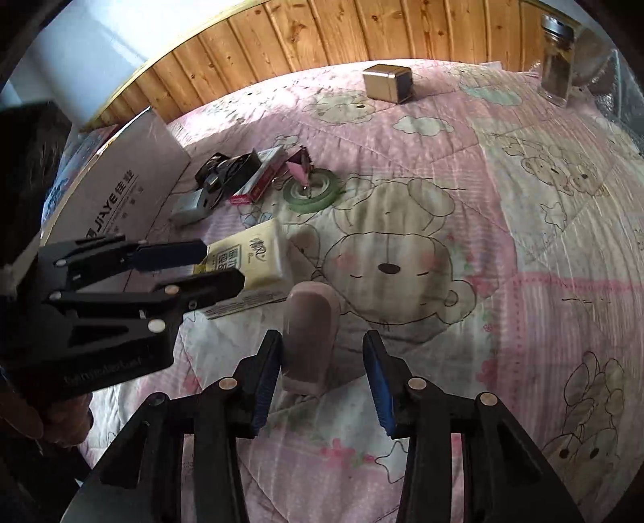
- point (269, 132) depth: 28.7cm
- nearest pick (point (159, 308), point (353, 216)): Point (159, 308)
- viewer distance to point (248, 339): 15.8cm
